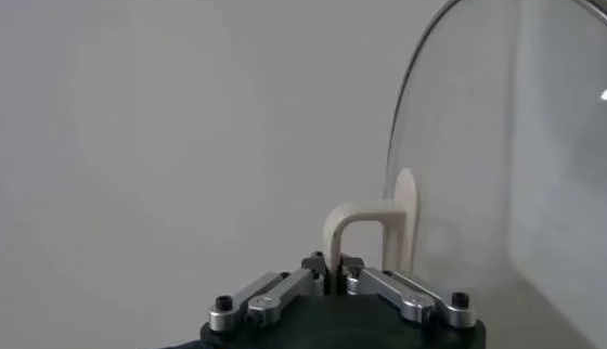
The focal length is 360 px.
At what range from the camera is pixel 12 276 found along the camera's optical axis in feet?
2.28

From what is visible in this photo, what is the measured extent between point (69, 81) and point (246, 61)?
1.001ft

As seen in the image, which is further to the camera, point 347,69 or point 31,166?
point 31,166

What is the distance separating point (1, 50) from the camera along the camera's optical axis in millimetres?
603

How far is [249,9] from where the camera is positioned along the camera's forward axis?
0.56m

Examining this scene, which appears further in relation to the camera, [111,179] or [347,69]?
[111,179]

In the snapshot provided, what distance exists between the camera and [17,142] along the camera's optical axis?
0.64 m

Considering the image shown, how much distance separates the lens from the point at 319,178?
0.61 metres

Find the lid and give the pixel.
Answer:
[526,170]

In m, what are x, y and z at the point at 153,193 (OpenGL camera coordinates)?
(-0.269, -0.034, -0.644)

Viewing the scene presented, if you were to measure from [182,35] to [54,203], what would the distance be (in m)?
0.39

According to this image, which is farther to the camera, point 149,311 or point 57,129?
point 149,311

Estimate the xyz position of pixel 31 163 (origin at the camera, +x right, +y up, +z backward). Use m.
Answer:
(-0.485, 0.020, -0.643)

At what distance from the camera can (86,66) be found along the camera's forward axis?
601mm

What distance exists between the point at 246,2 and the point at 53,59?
33.8 cm

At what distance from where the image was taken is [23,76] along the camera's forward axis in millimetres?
610

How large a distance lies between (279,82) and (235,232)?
275mm

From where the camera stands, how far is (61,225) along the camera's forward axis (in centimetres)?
66.8
